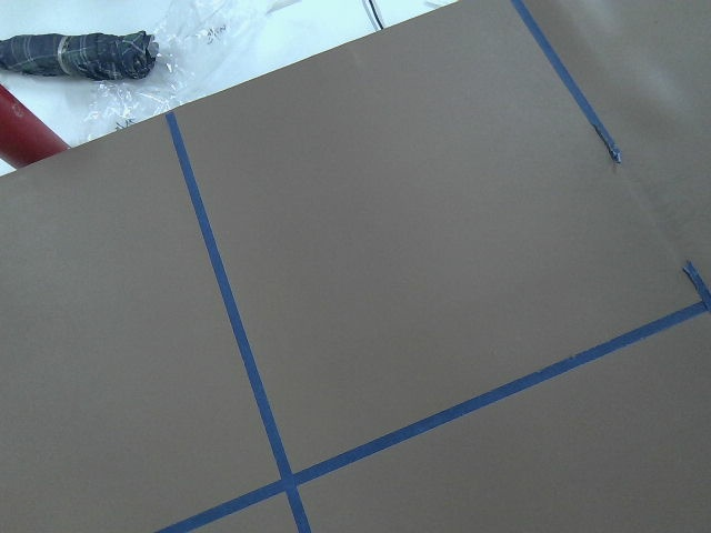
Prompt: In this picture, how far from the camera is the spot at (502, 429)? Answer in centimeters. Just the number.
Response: 43.8

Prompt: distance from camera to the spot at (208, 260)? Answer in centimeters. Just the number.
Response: 50.3

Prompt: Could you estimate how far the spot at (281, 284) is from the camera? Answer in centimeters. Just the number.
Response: 49.0

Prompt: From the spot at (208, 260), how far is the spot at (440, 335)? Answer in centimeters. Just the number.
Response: 23.3

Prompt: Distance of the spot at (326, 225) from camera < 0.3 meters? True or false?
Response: False.

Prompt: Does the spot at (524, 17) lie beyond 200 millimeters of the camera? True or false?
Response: True.

